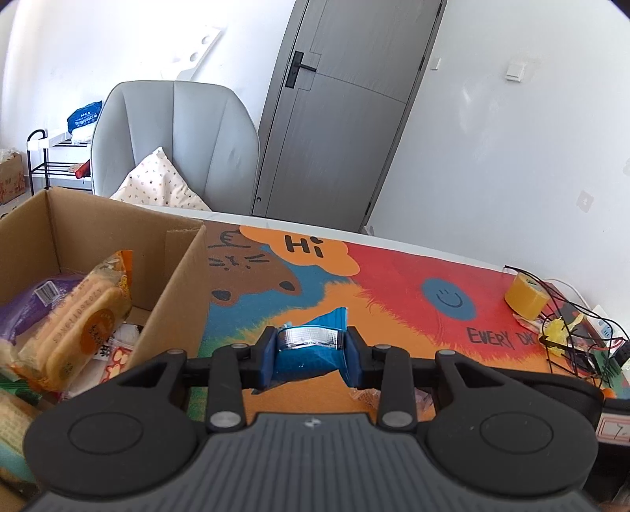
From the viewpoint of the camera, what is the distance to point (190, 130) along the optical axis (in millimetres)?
687

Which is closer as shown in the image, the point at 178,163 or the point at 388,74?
the point at 178,163

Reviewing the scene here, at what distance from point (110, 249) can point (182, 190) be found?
0.581m

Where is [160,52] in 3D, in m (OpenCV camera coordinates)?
(-0.872, -1.217, 1.190)

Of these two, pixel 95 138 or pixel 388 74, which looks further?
pixel 388 74

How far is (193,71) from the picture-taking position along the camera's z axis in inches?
49.08

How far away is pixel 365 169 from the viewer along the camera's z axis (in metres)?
1.831

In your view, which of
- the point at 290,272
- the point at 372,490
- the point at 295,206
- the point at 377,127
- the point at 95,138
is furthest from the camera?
the point at 295,206

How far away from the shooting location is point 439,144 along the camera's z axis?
4.278 feet

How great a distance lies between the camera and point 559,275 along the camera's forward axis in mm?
636

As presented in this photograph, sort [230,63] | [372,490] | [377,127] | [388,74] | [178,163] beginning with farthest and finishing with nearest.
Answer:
1. [377,127]
2. [388,74]
3. [230,63]
4. [178,163]
5. [372,490]

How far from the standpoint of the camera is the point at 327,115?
158.9 centimetres

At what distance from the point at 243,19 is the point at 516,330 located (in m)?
1.804

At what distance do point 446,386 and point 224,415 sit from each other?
6.3 centimetres

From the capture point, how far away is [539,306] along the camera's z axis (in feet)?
1.263

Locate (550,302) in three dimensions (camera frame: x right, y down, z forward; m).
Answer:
(0.528, 0.084, 0.485)

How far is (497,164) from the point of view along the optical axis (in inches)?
36.18

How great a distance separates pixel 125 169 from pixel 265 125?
1.173m

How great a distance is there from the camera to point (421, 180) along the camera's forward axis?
4.753ft

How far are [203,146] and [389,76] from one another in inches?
53.04

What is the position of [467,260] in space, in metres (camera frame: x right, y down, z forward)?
(0.309, -0.007, 0.521)

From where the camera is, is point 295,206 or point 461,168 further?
point 295,206

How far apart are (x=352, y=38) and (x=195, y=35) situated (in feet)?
2.930
